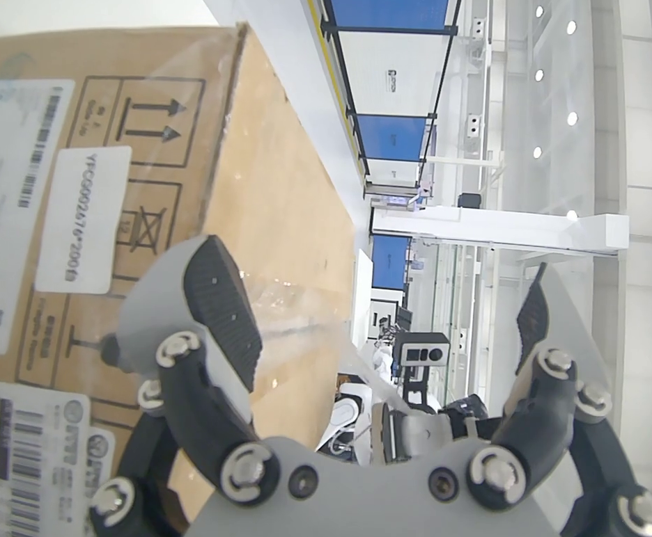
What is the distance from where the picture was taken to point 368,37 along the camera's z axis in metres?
2.763

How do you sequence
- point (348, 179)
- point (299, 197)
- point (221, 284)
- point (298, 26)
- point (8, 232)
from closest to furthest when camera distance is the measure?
1. point (221, 284)
2. point (8, 232)
3. point (299, 197)
4. point (298, 26)
5. point (348, 179)

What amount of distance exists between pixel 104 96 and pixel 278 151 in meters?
0.069

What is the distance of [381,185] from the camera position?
5.952 m

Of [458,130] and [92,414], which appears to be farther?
[458,130]

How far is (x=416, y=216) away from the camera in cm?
589.6

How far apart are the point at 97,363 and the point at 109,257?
0.110ft

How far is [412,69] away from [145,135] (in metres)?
3.611

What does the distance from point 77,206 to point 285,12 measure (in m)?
2.546

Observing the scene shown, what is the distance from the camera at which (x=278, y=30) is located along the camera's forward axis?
6.654 ft

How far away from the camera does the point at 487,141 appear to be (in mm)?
5666

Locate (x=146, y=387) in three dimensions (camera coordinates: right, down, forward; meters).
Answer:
(-0.044, 0.029, 0.088)

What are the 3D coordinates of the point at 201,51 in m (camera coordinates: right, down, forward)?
(-0.045, -0.077, 0.118)

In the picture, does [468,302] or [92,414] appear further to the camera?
[468,302]

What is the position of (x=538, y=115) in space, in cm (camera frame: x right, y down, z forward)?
(376.9, -273.4, 531.1)

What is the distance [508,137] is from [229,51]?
6.830m

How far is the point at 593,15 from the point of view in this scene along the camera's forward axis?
162.07 inches

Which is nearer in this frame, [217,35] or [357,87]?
[217,35]

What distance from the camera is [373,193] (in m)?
6.092

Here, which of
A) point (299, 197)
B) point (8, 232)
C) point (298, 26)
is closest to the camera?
point (8, 232)

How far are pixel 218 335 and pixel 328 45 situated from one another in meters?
3.583

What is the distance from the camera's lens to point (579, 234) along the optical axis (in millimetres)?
4673

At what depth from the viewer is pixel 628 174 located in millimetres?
3740
